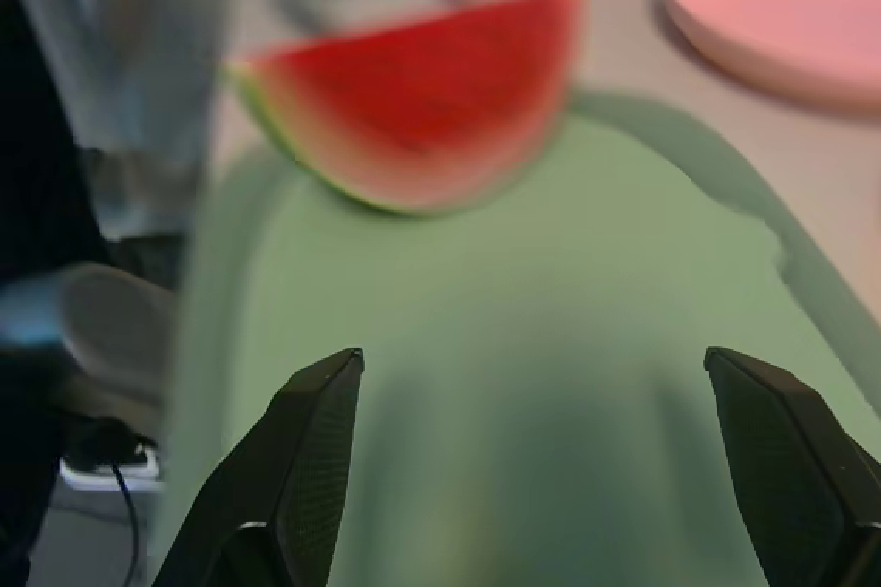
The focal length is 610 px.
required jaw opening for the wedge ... 63 millimeters.
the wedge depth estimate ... 206 millimeters.
